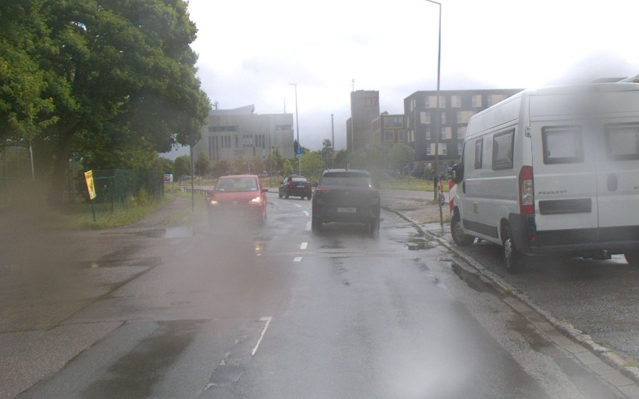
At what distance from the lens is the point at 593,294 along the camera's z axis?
27.9 feet

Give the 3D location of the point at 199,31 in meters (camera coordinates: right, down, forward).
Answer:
(-5.95, -7.99, 36.03)

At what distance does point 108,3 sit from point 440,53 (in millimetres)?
17146

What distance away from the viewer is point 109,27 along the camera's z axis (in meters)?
31.6

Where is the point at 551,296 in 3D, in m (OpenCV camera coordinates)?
(2.71, 1.08, 8.35)

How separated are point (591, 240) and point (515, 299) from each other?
1305mm

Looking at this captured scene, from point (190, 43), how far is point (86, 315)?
2905cm

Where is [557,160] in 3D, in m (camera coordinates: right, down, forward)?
(3.13, -0.48, 9.31)

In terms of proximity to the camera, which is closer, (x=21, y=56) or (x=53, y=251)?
(x=53, y=251)

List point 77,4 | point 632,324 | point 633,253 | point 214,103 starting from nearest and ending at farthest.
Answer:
point 632,324
point 633,253
point 77,4
point 214,103

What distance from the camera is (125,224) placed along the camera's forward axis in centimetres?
2390

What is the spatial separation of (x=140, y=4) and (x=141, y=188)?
806 centimetres

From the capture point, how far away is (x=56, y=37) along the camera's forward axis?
34.6 metres

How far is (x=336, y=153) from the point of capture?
17718mm

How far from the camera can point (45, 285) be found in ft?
36.1

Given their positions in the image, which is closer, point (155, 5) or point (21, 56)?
point (21, 56)

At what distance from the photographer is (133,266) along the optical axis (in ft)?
41.2

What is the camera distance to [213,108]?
36353mm

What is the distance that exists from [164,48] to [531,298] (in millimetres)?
34858

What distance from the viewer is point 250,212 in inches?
857

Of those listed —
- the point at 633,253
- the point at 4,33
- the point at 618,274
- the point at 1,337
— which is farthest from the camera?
the point at 4,33

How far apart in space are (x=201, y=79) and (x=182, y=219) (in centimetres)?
1724

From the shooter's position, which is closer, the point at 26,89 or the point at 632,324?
the point at 632,324
